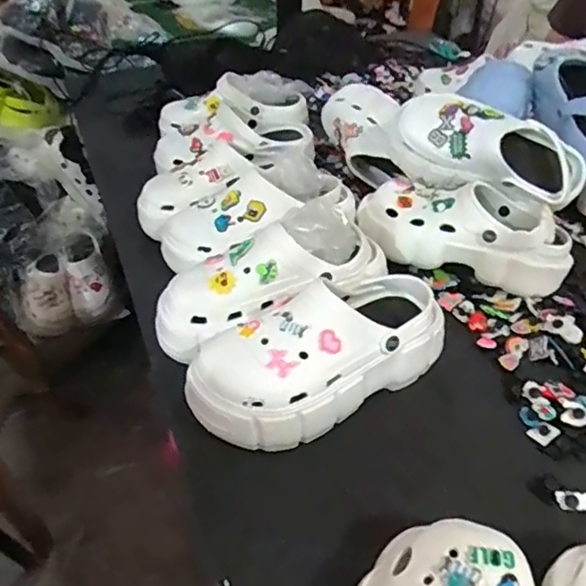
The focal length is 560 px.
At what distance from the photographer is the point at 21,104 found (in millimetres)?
1436

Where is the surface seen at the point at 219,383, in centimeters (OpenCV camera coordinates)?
(-6.5, 8.0, 49.6)

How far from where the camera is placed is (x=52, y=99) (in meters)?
1.410

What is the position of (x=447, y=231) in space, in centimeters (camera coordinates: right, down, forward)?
(19.1, -7.6, 68.7)

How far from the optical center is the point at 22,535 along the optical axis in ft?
4.137

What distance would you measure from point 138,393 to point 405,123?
40.45 inches

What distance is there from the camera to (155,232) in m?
0.761

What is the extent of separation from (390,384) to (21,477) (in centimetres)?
120.4

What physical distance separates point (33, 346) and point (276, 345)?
108.4cm

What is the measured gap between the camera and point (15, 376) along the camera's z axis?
1.377 meters

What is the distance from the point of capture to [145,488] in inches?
56.89

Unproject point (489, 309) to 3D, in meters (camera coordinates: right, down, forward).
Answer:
(0.238, 0.019, 0.672)

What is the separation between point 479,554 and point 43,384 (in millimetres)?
1258

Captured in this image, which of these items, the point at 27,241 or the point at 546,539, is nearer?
the point at 546,539

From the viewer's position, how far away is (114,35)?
5.146 ft

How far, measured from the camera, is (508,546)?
38.4cm

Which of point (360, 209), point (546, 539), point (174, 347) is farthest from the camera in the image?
point (360, 209)

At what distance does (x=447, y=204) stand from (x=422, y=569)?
44.3 centimetres

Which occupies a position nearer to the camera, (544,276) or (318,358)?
(318,358)

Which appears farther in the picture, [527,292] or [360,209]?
[360,209]

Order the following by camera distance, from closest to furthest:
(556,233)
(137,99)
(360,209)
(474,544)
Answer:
(474,544), (556,233), (360,209), (137,99)

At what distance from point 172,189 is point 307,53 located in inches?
28.64

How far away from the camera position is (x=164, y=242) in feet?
2.368
